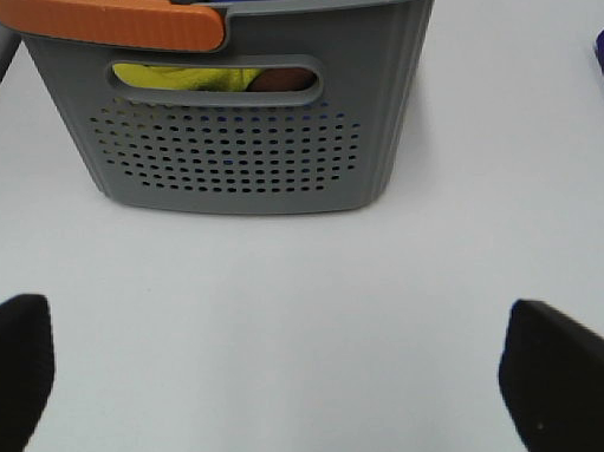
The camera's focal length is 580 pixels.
Query: What's the z-distance of the spot at pixel column 244, row 165 from the camera (inches)? Roughly is fine. Digits only.
Result: 15
Query: Could you estimate how far the spot at pixel column 528, row 204 is from the camera (inches)? Roughly is fine. Digits only.
Result: 17
Query: From where the camera sits, does the spot at pixel column 189, row 14 lie nearer than the spot at pixel column 116, row 293? Yes or no?
Result: Yes.
Query: What distance is the spot at pixel column 583, row 270 from the camera at (inches)? Roughly is fine. Digits only.
Result: 16
Query: Which of the spot at pixel column 18, row 47 and the spot at pixel column 461, row 178 is at the greater distance from the camera?
Result: spot at pixel column 18, row 47
Query: Measure how far the spot at pixel column 461, row 178 and the spot at pixel column 189, row 14 are from each other. Measure in inches. Roughly is fine. Digits only.
Result: 10
Query: Can you estimate how far the spot at pixel column 528, row 204 is from the spot at pixel column 18, row 47 (inches)? Roughly is fine. Digits only.
Result: 20
